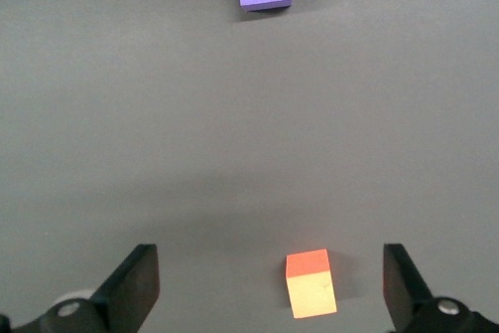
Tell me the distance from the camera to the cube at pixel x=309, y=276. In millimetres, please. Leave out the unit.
516
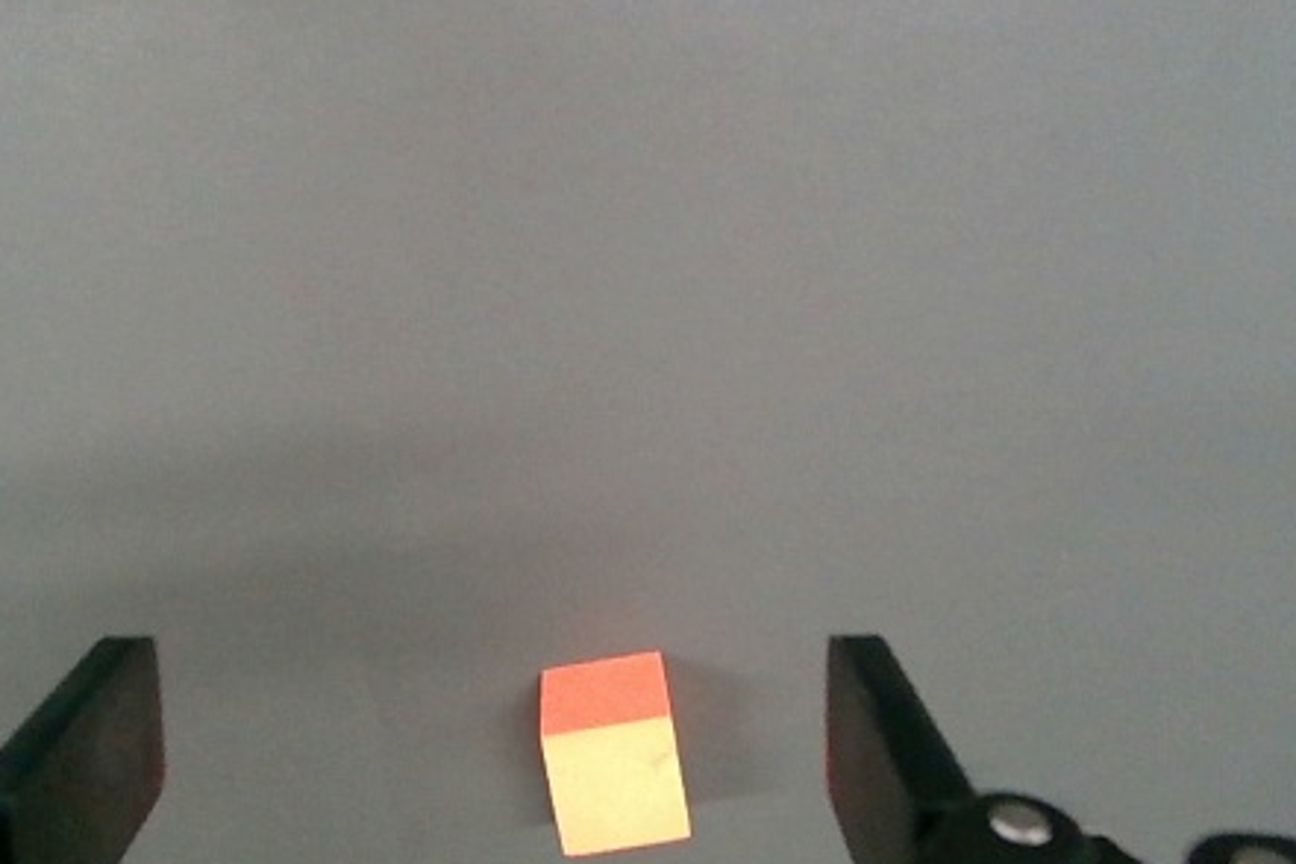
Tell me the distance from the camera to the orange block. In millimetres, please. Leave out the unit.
518
